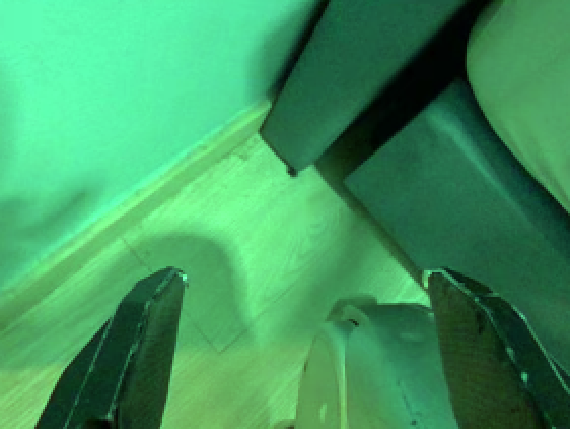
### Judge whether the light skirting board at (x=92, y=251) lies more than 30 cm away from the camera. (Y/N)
Y

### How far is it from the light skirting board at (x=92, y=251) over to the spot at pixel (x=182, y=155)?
15.3 cm

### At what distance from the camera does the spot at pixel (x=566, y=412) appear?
6.9 cm

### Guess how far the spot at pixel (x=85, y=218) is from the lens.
49.2 cm

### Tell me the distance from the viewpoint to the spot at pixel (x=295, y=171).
67.1 cm

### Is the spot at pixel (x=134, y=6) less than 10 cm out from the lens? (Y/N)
N

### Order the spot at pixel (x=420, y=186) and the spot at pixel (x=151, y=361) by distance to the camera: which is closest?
The spot at pixel (x=151, y=361)

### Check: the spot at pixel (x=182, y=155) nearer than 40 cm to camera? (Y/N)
N

